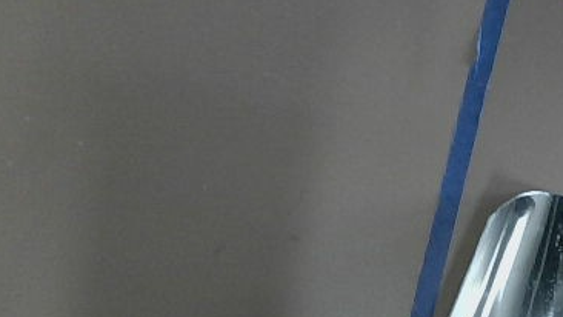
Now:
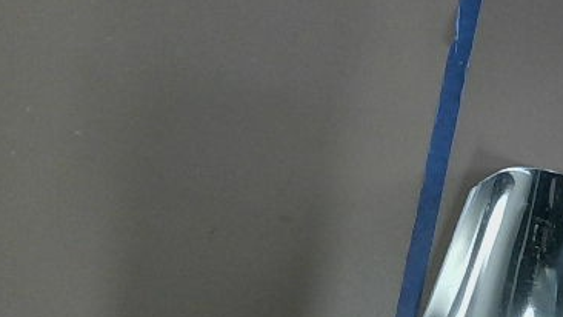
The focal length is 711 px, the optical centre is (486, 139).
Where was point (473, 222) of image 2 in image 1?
[490, 247]
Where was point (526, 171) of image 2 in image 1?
[545, 196]
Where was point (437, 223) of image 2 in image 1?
[451, 247]
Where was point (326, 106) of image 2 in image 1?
[342, 125]
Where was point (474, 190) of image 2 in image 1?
[494, 214]
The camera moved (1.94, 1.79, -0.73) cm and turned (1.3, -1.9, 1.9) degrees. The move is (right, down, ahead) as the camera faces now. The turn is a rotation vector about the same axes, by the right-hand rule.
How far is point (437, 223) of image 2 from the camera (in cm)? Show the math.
In image 1: (451, 247)
Lens distortion: small
Corrected for the turn = (451, 247) rotated by (-1.3, 1.9, -1.9) degrees = (478, 264)
Disparity in x = 478 − 437 = 41 px
Pixels from centre = 478 − 486 = -8 px
Depth = (focal length × move right − pixels from centre × move ahead) ÷ disparity = (711 × 1.94 − (-8) × (-0.73)) ÷ 41 = (1379.34 − 5.84) ÷ 41 = 1373.5 ÷ 41 = 33.5 cm
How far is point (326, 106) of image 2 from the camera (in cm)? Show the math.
In image 1: (342, 125)
Lens distortion: small
Corrected for the turn = (342, 125) rotated by (-1.3, 1.9, -1.9) degrees = (366, 146)
Disparity in x = 366 − 326 = 40 px
Pixels from centre = 366 − 486 = -120 px
Depth = (focal length × move right − pixels from centre × move ahead) ÷ disparity = (711 × 1.94 − (-120) × (-0.73)) ÷ 40 = (1379.34 − 87.6) ÷ 40 = 1291.74 ÷ 40 = 32.3 cm
